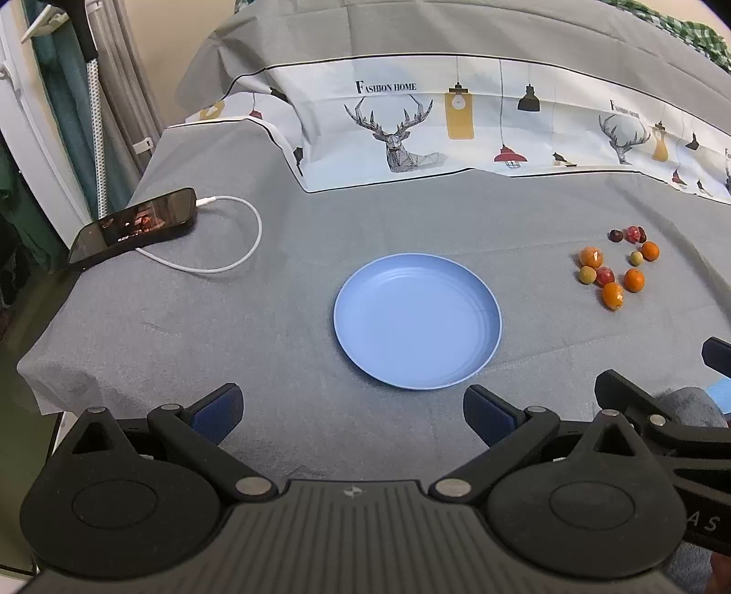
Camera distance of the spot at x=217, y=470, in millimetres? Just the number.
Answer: 64
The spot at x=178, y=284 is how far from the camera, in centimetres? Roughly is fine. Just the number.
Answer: 28
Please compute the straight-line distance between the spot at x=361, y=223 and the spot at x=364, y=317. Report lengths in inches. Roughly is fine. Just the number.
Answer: 8
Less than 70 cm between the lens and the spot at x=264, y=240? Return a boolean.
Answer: True
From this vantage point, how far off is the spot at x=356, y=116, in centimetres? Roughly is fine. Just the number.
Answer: 61
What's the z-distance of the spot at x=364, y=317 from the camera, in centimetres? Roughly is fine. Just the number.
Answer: 40
